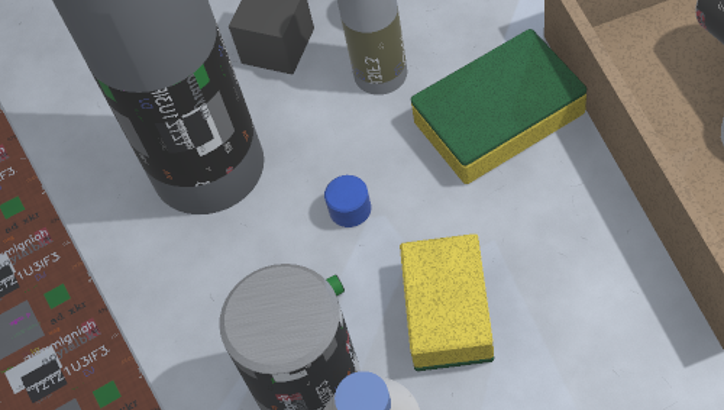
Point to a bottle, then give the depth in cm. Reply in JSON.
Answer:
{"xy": [371, 22], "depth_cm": 84.0}

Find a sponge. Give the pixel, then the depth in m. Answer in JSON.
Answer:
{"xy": [498, 105], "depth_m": 0.856}

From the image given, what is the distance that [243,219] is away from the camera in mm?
871

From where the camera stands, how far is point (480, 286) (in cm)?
78.0

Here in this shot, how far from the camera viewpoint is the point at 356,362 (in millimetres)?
773

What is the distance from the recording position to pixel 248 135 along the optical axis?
0.848 m

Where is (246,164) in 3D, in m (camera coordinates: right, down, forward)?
(-0.085, -0.030, 0.859)

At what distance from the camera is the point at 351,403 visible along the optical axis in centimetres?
63.3

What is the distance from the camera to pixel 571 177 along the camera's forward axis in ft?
2.801

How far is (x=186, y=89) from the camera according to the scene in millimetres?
755

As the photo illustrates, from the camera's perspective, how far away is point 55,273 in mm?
1777

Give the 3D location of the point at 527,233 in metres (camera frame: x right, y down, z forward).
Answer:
(0.121, 0.021, 0.834)

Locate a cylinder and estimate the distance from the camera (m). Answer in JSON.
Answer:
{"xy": [348, 200], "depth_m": 0.838}
